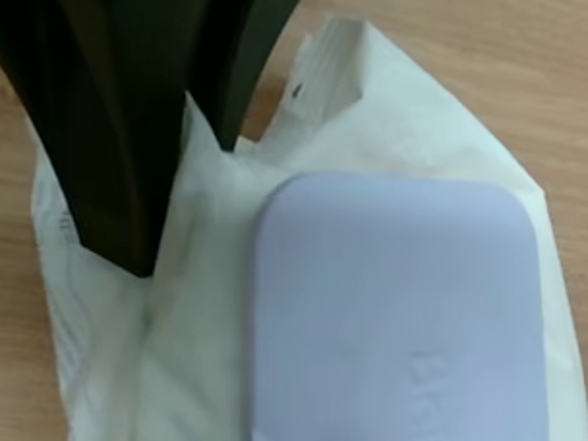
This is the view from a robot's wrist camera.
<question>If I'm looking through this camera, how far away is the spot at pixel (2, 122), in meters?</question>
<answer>0.190 m</answer>
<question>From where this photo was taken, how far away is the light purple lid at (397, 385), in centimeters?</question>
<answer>13.0 cm</answer>
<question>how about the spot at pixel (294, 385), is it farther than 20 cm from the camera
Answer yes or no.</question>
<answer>No</answer>
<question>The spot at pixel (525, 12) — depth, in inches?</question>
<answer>9.6 in</answer>
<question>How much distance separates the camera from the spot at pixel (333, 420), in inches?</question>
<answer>4.8 in</answer>
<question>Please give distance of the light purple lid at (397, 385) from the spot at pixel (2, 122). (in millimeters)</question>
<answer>119 mm</answer>
